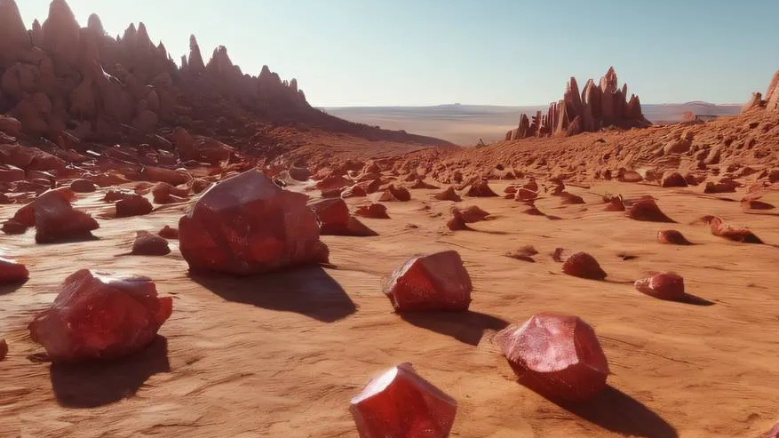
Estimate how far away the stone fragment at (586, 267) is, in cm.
303.9
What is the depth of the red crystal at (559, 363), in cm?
162.5
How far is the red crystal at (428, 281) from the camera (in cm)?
235.2
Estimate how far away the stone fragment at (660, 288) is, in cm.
259.6
